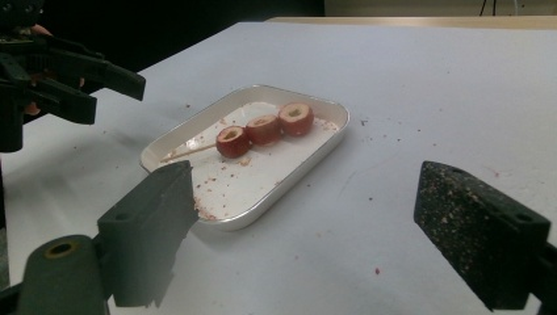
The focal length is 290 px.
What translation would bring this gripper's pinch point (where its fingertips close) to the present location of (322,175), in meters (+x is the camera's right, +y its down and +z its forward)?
(0.024, 0.007, 0.097)

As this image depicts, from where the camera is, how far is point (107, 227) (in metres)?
0.06

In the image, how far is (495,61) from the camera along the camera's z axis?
272 millimetres

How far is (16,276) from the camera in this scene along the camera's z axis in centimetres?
20.5

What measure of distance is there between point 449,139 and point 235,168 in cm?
16.3

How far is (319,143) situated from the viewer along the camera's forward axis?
23.4 cm

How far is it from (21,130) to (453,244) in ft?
1.16

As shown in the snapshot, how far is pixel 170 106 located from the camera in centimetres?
37.5

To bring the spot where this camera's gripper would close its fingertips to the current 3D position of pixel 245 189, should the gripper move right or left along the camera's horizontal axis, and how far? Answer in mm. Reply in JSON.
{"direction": "left", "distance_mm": 34}

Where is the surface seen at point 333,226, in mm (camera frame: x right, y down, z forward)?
(33, 42, 174)

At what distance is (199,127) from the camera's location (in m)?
0.29

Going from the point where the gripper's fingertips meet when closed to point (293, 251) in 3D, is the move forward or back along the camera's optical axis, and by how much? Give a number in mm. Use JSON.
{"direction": "forward", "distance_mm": 55}

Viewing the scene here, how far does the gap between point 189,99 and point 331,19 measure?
0.36 m

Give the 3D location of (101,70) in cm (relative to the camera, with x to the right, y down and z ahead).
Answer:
(-16.8, -8.3, 27.0)

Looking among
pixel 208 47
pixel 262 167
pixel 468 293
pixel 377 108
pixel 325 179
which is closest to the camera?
pixel 468 293

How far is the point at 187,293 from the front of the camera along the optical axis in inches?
6.38

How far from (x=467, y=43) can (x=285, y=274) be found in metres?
0.32

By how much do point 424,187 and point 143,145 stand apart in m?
0.30

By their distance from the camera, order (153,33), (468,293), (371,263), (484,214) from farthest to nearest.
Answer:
(153,33) > (371,263) > (468,293) > (484,214)

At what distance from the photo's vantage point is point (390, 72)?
303 mm

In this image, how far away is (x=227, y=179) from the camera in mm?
227

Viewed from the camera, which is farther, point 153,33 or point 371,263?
point 153,33

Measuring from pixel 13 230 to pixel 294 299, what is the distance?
262mm

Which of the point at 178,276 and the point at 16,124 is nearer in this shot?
the point at 178,276

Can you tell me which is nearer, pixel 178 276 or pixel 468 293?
pixel 468 293

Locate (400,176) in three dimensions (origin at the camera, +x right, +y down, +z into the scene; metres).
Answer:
(0.082, 0.013, 0.191)

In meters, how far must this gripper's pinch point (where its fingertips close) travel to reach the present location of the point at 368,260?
0.07
